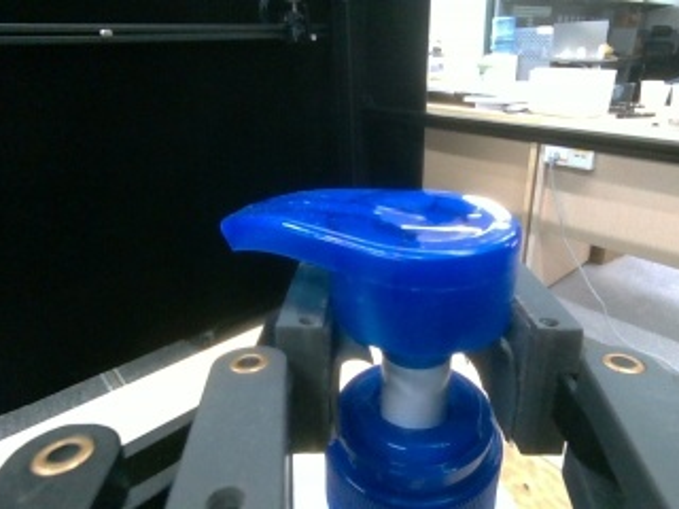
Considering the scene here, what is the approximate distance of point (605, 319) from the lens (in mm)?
1647

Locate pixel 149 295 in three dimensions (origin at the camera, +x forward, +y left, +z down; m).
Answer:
(1.333, 0.535, 0.117)

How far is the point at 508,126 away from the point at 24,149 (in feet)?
3.695

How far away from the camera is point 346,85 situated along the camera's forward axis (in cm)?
140.5

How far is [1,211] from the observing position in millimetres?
1057

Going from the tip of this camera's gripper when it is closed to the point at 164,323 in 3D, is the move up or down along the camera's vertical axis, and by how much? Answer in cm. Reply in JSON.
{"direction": "down", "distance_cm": 19.7}

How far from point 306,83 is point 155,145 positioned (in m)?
0.486

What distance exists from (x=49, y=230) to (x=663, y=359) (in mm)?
1809

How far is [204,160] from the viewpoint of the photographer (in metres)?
1.307

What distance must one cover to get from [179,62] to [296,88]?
345 millimetres

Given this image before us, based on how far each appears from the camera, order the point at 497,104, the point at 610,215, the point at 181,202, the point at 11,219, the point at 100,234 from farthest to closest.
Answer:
the point at 497,104 > the point at 610,215 > the point at 181,202 > the point at 100,234 > the point at 11,219

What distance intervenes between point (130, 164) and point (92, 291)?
0.346 meters

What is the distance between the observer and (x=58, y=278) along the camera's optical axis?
1.170m

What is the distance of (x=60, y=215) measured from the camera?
44.52 inches

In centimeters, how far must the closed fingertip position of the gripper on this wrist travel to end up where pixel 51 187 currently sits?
121.6

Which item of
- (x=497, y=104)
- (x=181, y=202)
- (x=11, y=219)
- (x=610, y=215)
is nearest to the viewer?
(x=11, y=219)

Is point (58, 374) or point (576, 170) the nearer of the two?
point (58, 374)

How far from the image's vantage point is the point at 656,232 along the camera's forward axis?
134.9 cm

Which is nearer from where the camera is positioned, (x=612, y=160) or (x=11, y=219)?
(x=11, y=219)

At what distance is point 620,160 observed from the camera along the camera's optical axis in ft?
4.446

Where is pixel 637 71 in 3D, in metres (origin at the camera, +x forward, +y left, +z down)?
(4.073, -2.746, -1.693)

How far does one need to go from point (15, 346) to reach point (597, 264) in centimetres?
214.9

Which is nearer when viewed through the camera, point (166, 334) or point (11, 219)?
point (11, 219)

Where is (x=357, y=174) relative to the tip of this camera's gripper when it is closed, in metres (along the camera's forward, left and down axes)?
(1.404, -0.046, -0.268)

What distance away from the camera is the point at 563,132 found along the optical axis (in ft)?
3.446

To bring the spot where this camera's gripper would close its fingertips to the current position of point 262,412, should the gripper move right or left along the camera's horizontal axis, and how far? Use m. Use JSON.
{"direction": "left", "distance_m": 0.025}

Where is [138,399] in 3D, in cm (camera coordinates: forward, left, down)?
(54.3, 23.0, 16.8)
